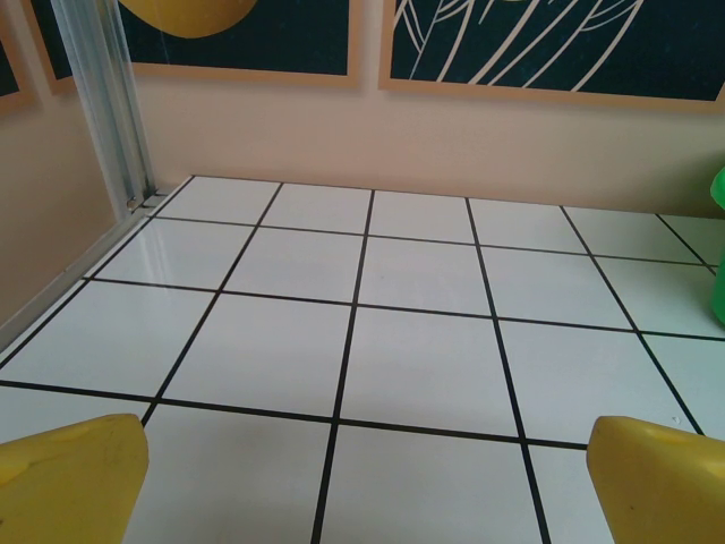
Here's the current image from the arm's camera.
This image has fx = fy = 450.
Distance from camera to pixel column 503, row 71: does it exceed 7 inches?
Yep.
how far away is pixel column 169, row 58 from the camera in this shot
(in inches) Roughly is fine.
17
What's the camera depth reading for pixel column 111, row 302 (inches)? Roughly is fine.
12
